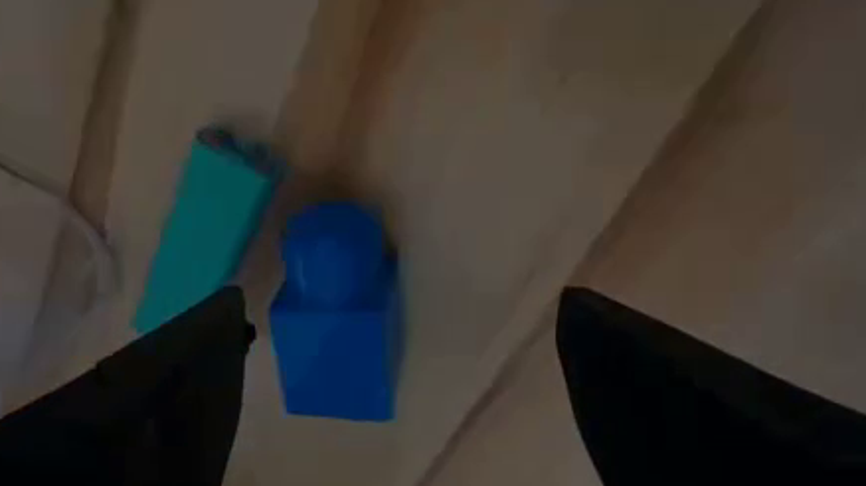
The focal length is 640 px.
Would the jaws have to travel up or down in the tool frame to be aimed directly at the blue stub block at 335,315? Down
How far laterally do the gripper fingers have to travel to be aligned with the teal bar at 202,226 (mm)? 53 mm left
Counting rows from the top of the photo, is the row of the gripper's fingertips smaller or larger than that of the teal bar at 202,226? Larger
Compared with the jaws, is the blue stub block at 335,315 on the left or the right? Left
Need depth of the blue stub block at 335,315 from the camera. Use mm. 171 mm
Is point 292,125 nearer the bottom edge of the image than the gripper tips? No
